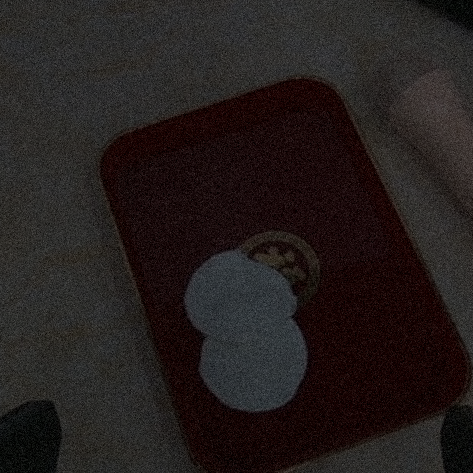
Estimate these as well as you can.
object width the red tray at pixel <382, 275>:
16.9 centimetres
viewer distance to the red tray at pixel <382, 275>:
41.3 centimetres
